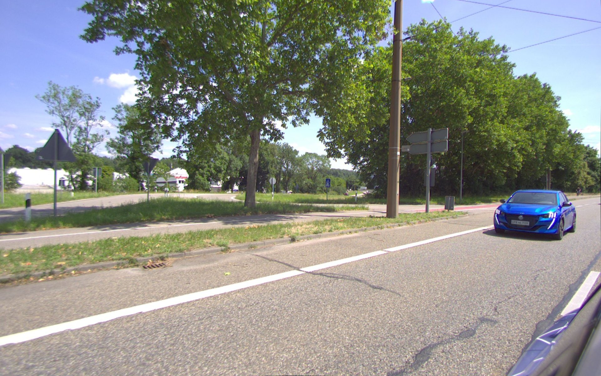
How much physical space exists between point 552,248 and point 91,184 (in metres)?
50.6

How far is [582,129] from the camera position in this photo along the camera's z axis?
5204 centimetres

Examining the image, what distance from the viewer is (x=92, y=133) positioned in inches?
1689

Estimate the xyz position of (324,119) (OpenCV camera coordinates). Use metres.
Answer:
(1.13, -2.51, 12.47)

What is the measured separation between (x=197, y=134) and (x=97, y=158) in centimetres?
3291

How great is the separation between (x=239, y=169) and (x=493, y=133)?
5690 centimetres

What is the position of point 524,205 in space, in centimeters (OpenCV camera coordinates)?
(706, 63, 964)

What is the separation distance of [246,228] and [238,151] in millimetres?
12638

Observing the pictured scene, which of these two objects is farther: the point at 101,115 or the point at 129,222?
the point at 101,115

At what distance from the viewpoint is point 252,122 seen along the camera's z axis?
11.7 m

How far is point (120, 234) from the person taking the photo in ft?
24.4

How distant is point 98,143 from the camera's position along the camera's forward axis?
4303 cm

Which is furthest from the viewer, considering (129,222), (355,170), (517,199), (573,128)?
(573,128)

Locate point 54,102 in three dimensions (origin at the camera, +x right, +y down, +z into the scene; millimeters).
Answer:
(-34176, -11154, 43901)

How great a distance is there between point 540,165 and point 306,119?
46793mm

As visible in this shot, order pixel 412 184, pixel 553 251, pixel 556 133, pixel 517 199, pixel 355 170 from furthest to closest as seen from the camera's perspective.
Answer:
pixel 556 133 → pixel 355 170 → pixel 412 184 → pixel 517 199 → pixel 553 251

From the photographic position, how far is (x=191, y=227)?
9308mm

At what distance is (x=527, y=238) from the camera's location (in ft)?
29.3

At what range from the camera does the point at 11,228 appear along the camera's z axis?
8.45 meters

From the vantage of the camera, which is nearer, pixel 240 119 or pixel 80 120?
pixel 240 119

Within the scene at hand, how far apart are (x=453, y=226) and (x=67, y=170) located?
46.4 metres

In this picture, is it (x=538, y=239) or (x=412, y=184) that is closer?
(x=538, y=239)

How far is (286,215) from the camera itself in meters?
13.3
